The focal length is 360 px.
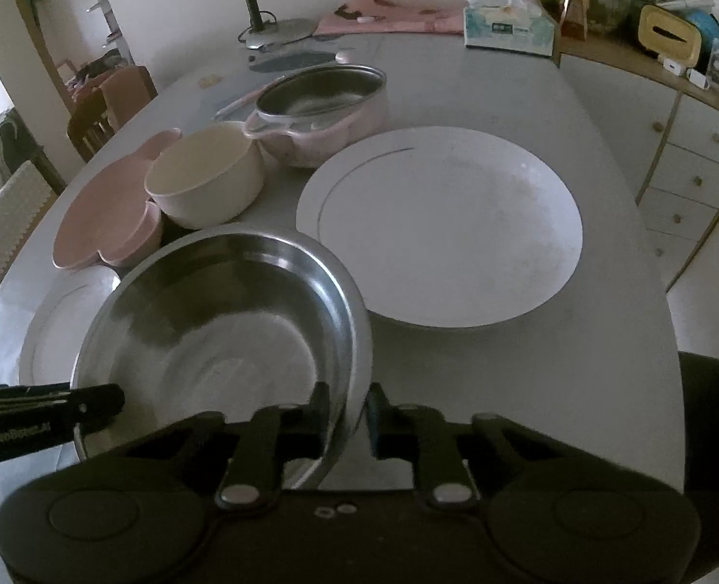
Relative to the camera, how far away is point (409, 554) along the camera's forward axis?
41mm

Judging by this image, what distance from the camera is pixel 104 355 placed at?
17.4 centimetres

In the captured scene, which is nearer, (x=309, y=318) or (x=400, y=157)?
(x=309, y=318)

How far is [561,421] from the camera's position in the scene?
0.175 m

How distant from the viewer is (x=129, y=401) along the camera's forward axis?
17.2 centimetres

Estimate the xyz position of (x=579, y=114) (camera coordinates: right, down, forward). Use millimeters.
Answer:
(284, -231, 358)

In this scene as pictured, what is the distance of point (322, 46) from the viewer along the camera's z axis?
59.4 cm

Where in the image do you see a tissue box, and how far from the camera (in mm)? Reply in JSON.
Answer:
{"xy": [508, 20], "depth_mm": 441}

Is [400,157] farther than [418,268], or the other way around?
[400,157]

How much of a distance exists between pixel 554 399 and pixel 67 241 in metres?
0.488

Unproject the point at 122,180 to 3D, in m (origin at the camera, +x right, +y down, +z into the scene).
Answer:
(-0.303, -0.147, 0.374)

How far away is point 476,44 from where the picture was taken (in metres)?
0.498

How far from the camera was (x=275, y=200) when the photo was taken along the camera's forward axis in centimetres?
31.4

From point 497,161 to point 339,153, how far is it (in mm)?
132

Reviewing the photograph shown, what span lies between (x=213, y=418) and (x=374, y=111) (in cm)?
27.4

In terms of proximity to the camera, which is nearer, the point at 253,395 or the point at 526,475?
the point at 526,475

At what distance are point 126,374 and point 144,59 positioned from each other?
1311 mm

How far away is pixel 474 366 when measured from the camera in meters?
0.204

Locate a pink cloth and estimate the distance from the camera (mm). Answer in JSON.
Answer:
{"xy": [384, 13], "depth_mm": 691}
